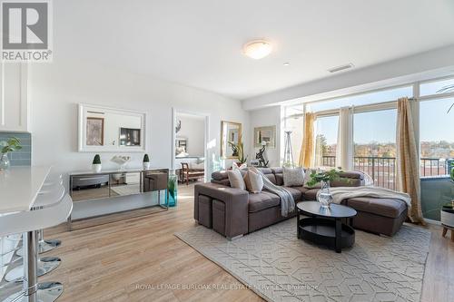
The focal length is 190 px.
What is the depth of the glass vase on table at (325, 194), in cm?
270.9
